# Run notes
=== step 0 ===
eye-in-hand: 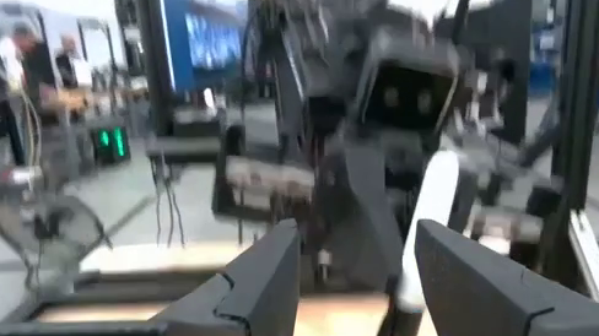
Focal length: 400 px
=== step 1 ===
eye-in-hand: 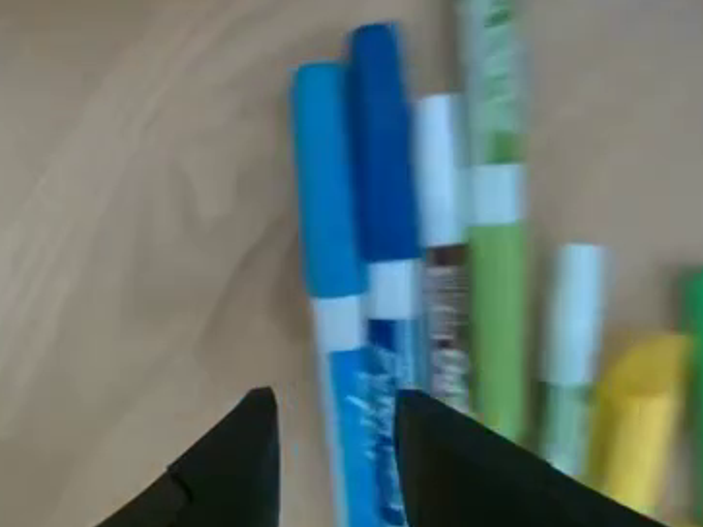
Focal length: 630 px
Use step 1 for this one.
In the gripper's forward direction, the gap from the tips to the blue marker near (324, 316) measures 0.038 m.
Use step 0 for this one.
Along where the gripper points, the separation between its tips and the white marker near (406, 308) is 0.012 m.
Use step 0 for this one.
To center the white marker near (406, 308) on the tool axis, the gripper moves 0.020 m to the right and 0.035 m down.
